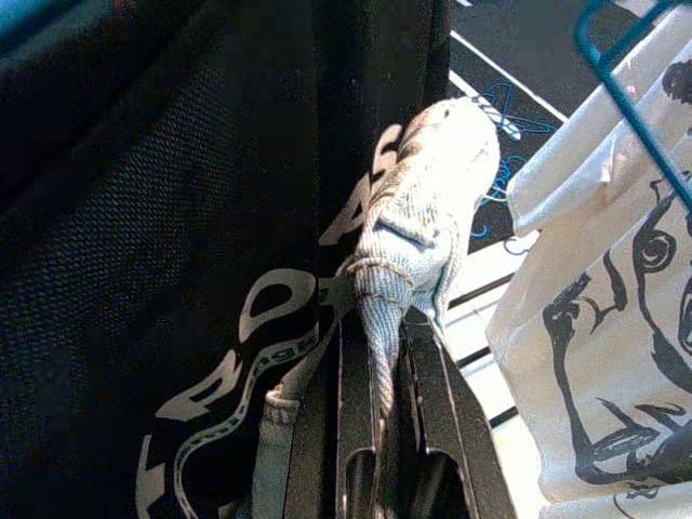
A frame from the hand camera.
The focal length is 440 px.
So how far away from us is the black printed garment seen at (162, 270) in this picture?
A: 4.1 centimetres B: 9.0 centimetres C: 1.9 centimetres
B
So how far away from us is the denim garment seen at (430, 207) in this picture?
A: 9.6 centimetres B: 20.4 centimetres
A
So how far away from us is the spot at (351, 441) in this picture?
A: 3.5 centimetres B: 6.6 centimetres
B
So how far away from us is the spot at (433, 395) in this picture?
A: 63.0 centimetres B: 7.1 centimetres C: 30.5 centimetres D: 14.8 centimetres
B
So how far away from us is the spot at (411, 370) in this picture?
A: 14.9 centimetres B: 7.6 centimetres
B
